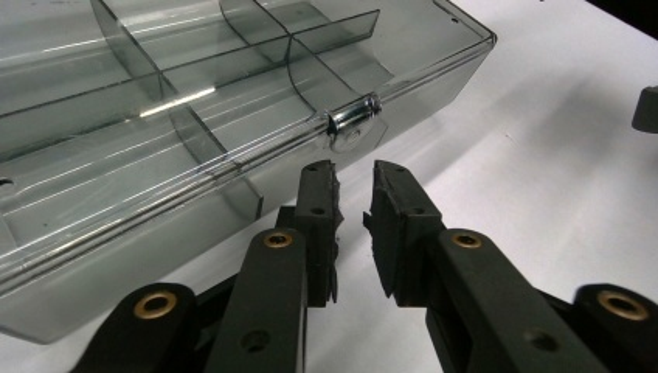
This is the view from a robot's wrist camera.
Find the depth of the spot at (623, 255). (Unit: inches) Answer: 6.2
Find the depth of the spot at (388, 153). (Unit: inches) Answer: 6.1
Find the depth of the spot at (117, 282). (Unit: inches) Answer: 3.2
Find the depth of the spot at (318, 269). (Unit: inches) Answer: 3.0
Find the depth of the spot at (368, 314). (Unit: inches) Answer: 4.4
